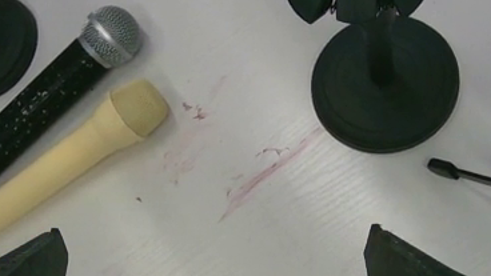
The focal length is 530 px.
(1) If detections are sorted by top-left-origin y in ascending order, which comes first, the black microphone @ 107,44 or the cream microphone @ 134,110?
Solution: the black microphone
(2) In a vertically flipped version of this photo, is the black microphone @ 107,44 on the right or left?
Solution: left
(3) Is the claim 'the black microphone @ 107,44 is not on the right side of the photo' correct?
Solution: yes
